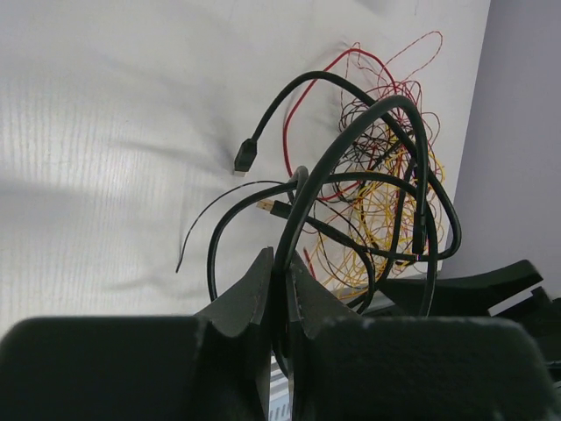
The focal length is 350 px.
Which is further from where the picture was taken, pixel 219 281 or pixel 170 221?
pixel 219 281

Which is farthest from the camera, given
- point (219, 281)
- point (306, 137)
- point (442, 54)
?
point (442, 54)

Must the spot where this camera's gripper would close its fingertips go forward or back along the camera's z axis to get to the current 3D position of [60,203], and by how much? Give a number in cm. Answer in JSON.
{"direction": "forward", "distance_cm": 9.0}

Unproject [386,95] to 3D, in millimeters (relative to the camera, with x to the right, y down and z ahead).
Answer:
(166, -181, 491)

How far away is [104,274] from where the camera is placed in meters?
0.268

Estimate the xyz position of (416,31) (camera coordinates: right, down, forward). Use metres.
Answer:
(0.228, -0.296, 0.525)

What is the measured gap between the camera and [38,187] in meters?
0.230

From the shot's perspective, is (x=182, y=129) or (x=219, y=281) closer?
(x=182, y=129)

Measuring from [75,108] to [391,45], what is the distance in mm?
429

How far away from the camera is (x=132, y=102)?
0.853ft

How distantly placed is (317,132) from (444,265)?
1.857ft

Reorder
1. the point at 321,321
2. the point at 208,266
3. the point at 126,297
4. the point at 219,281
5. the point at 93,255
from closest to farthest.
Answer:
1. the point at 321,321
2. the point at 93,255
3. the point at 126,297
4. the point at 208,266
5. the point at 219,281

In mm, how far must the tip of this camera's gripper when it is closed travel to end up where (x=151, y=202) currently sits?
167

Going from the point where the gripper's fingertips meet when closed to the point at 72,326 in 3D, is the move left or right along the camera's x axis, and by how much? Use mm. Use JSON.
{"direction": "left", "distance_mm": 18}

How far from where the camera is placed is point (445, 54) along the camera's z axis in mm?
605

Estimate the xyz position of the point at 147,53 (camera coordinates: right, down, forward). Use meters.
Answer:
(-0.094, -0.128, 0.262)

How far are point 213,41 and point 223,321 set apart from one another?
0.287 meters

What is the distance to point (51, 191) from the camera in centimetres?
23.5

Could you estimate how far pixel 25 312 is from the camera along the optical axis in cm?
23.9

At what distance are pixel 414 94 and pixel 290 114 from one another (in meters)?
0.292

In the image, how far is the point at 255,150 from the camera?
1.082 feet

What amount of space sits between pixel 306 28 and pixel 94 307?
340 millimetres

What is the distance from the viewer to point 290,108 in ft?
1.202

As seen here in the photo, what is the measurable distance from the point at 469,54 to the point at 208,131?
0.648 meters

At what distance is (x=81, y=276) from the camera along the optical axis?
0.257 meters

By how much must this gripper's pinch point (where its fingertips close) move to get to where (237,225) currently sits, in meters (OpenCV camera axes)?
(-0.032, -0.012, 0.194)
